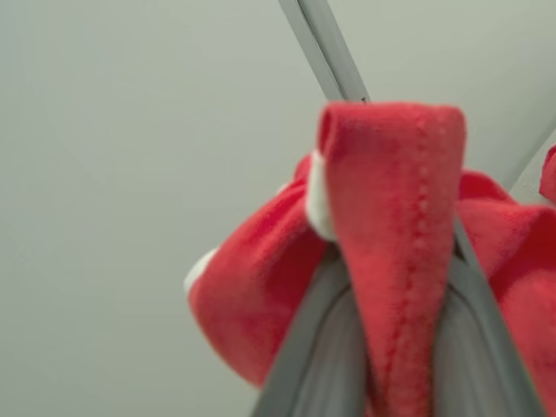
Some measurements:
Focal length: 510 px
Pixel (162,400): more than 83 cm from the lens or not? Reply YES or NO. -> NO
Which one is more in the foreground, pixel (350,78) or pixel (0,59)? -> Pixel (0,59)
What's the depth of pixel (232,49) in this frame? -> 68.2 cm
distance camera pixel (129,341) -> 64.0 cm
